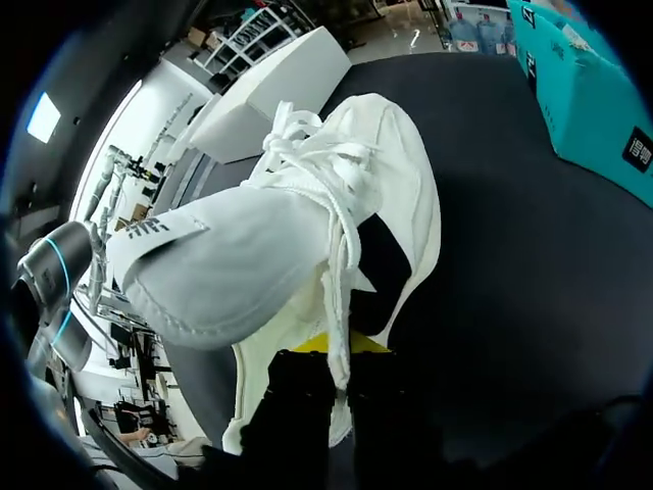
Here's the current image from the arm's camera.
How far away does the point at column 184, row 142 sit from the point where this was shot in centimetres?
106.5 centimetres.
How far away does the point at column 444, row 121 sit from the point where this was shot in centimetres?
22.6 centimetres.
How far away does the point at column 490, row 212 sit from the point where this was shot in centimetres?
17.2 centimetres.
